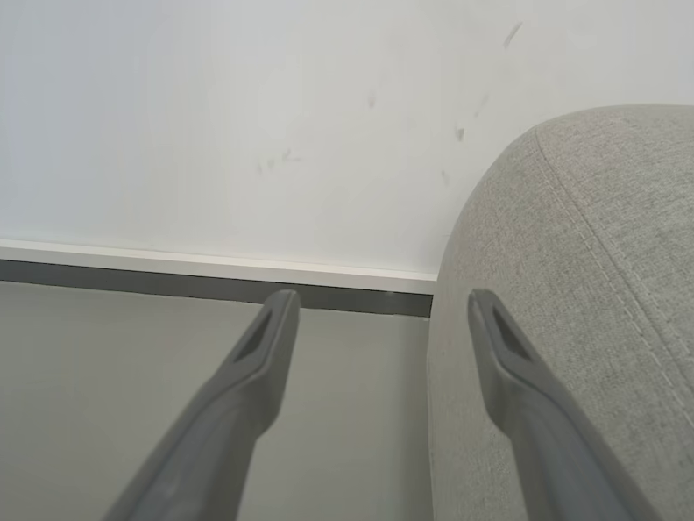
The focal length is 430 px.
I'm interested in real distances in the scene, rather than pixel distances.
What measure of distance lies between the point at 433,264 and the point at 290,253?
17.5 cm

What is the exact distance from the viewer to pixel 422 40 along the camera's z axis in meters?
0.383

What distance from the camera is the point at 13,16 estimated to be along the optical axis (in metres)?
0.427

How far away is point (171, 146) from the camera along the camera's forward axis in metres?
0.478

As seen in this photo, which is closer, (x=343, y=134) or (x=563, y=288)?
(x=563, y=288)

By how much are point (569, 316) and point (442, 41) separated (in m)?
0.316

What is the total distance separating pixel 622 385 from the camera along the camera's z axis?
116mm

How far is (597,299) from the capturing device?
14.2 centimetres

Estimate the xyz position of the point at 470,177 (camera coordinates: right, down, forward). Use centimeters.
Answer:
(13.0, -8.8, 44.4)

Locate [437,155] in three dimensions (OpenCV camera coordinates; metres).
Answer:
(0.093, -0.107, 0.437)

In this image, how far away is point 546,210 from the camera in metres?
0.195

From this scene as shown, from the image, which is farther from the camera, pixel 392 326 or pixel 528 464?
pixel 392 326

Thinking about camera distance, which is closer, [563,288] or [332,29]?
[563,288]

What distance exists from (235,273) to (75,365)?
0.655 ft

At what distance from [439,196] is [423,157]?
0.046m

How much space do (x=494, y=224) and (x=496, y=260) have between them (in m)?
0.029

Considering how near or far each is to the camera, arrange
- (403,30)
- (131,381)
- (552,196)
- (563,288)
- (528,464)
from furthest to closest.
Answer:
(131,381) > (403,30) > (552,196) > (563,288) > (528,464)

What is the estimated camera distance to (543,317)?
162 millimetres

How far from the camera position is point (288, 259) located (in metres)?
0.538

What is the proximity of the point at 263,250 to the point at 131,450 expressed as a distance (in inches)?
9.91

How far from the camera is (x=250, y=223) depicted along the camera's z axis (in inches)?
20.34

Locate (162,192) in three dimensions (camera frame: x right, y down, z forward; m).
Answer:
(-0.207, -0.076, 0.512)

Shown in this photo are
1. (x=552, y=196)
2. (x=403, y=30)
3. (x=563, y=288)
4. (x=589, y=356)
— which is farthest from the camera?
(x=403, y=30)
